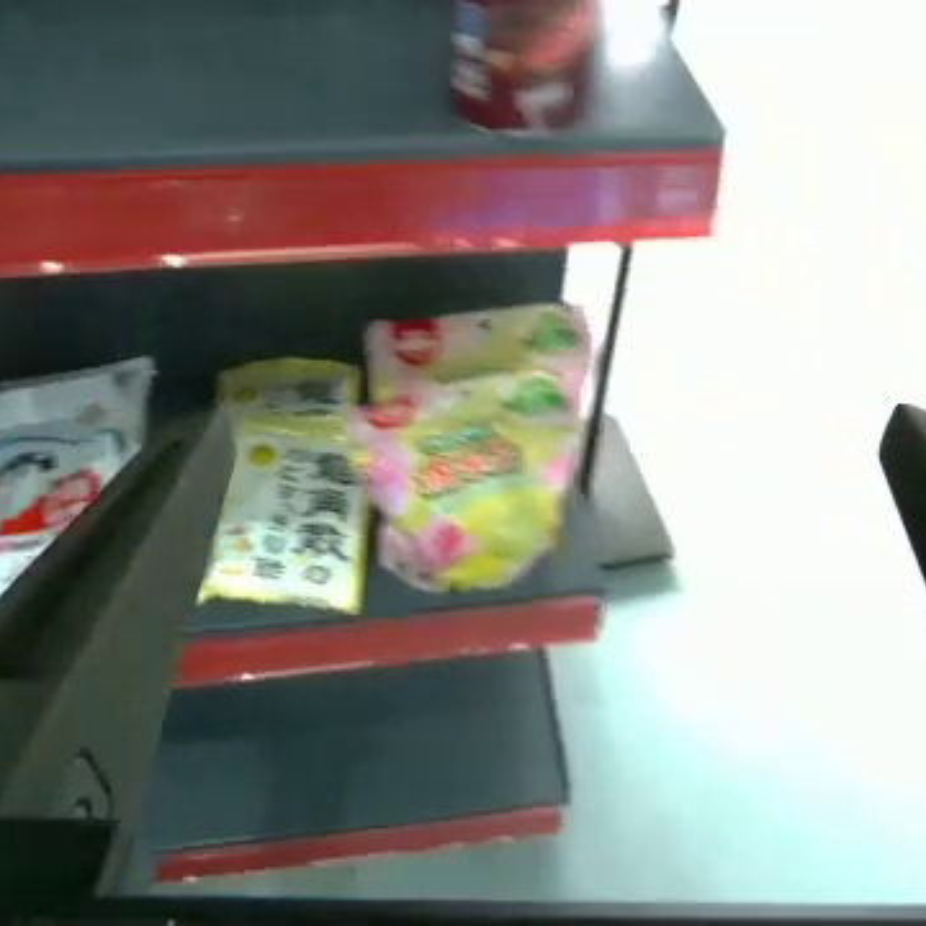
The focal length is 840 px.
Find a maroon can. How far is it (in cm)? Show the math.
Pixel: (528, 39)
Edges: (453, 65), (592, 65)
Apparent size = 592 − 453 = 139 px
Physical size ≈ 6.0 cm
Depth = focal length × physical size ÷ apparent size = 840 × 6.0 ÷ 139 = 36.3 cm
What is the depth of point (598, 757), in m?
1.295
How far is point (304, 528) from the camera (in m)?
0.718
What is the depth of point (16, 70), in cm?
39.3
